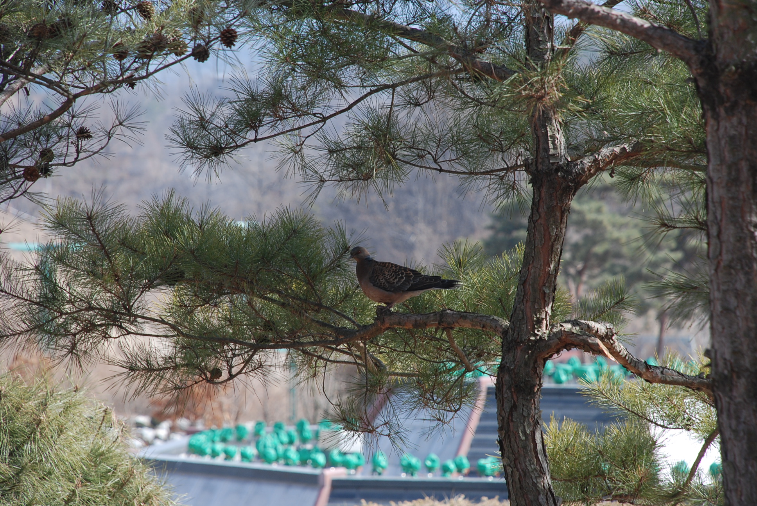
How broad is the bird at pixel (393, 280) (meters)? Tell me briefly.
Close to 0.14 m.

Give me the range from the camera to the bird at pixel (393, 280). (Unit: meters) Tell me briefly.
That's 2.11 m.

